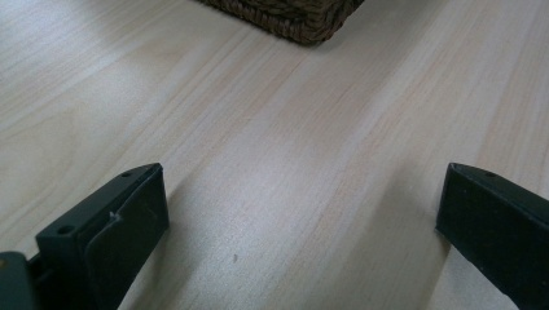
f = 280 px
- Would you say point <464, 127> is behind point <258, 216>, depth-wise, from the camera's view? True or false?
- True.
- From where this photo was taken, how far away is point <325, 120>? Measure in inches. Roughly is fine.
- I'd estimate 6 inches.
- Which of point <119, 289> and point <45, 199> is at the greater distance from the camera?
- Probably point <45, 199>.
- How far back from the lens is point <23, 154>? Measure in inches. Roughly is fine.
- Approximately 5 inches.
- Camera-to-point <343, 62> range? Measure in inches. Roughly is fine.
- Looks like 7 inches.
- Distance from point <343, 62> to point <119, 289>? Measure in inches. Roughly is fine.
- I'd say 6 inches.
- Distance from point <258, 216> to point <464, 127>? Measure in inches. Roughly is fine.
- Somewhere around 5 inches.
